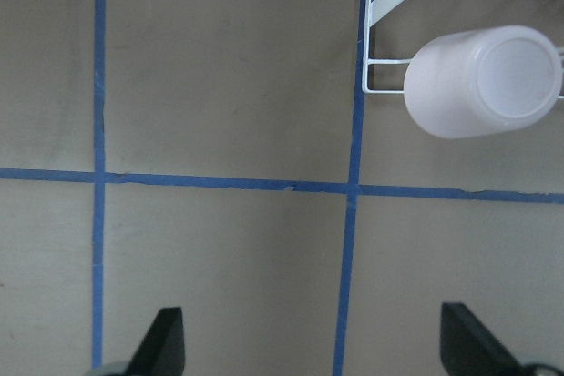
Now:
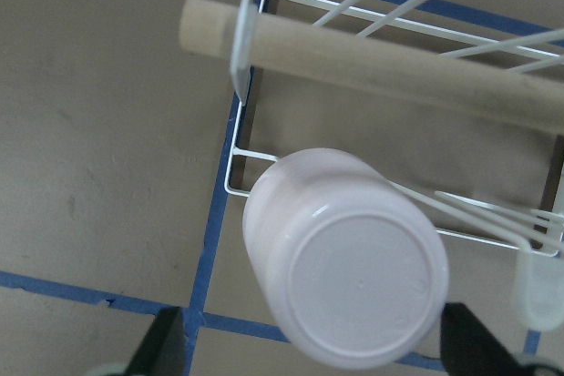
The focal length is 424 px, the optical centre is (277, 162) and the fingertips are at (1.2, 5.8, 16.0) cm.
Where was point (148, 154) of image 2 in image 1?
[304, 76]
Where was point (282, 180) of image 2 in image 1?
[442, 49]
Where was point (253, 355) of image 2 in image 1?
[398, 210]
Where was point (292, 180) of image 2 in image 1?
[452, 42]
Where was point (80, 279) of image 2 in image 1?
[270, 173]
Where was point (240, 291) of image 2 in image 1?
[382, 165]
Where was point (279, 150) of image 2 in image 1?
[397, 56]
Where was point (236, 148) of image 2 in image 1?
[369, 59]
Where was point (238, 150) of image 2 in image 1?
[371, 60]
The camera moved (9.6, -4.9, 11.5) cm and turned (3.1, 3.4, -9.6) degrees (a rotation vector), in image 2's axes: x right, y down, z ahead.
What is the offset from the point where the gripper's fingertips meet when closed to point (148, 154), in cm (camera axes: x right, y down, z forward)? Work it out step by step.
Same point in image 1: (304, 76)
Lens distortion: small
Corrected for the turn = (304, 76) rotated by (-3.1, -3.4, 9.6) degrees = (291, 103)
Shift in x = 291 - 148 = 143 px
Pixels from centre = 291 - 277 = 14 px
Depth = (focal length * move right - pixels from centre * move ahead) / shift = (424 * 9.6 - 14 * 11.5) / 143 = (4070.4 - 161) / 143 = 3909.4 / 143 = 27.3 cm
Right of the camera = (x - centre x) * depth / focal length = (148 - 277) * 27.3 / 424 = -8.3 cm
Down from the camera = (y - centre y) * depth / focal length = (154 - 162) * 27.3 / 424 = -0.5 cm
Offset = (right, down, depth) - fingertips = (-8.3, -0.5, 27.3) - (1.2, 5.8, 16.0) = (-9.5, -6.3, 11.3) cm
If I closed now, would that point be between the fingertips? no
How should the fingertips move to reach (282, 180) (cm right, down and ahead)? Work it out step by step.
Same point in image 1: (442, 49)
Lens distortion: small
Corrected for the turn = (442, 49) rotated by (-3.1, -3.4, 9.6) degrees = (426, 101)
Shift in x = 426 - 282 = 144 px
Pixels from centre = 426 - 277 = 149 px
Depth = (focal length * move right - pixels from centre * move ahead) / shift = (424 * 9.6 - 149 * 11.5) / 144 = (4070.4 - 1713.5) / 144 = 2356.9 / 144 = 16.4 cm
Right of the camera = (x - centre x) * depth / focal length = (282 - 277) * 16.4 / 424 = 0.2 cm
Down from the camera = (y - centre y) * depth / focal length = (180 - 162) * 16.4 / 424 = 0.7 cm
Offset = (right, down, depth) - fingertips = (0.2, 0.7, 16.4) - (1.2, 5.8, 16.0) = (-1.0, -5.1, 0.4) cm
If I closed now, would that point be between the fingertips? no
